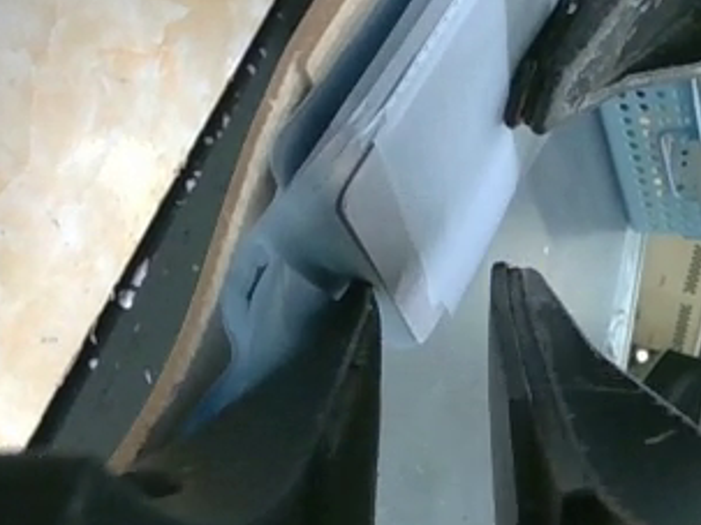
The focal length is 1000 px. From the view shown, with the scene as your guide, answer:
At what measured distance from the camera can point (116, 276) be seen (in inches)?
12.09

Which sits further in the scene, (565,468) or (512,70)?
(512,70)

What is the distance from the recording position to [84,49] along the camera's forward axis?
0.951 ft

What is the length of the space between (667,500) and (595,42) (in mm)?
94

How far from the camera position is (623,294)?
0.888 metres

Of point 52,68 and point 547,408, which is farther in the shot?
point 52,68

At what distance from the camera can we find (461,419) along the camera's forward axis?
1.788 feet

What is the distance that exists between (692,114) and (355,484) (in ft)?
2.323

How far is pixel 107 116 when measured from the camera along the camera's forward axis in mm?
299

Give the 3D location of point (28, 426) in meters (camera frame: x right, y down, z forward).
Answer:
(-0.084, 0.043, 0.279)

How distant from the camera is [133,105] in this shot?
310 millimetres

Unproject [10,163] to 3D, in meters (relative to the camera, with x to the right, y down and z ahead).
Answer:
(-0.088, -0.027, 0.268)

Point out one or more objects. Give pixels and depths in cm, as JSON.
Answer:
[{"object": "smooth grey-white credit card", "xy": [452, 105], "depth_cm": 13.0}]

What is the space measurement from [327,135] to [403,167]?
0.017 m

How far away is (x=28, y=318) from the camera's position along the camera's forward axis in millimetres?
277

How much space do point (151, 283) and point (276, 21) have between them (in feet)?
0.391

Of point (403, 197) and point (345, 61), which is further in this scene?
point (403, 197)

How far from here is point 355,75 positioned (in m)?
0.114
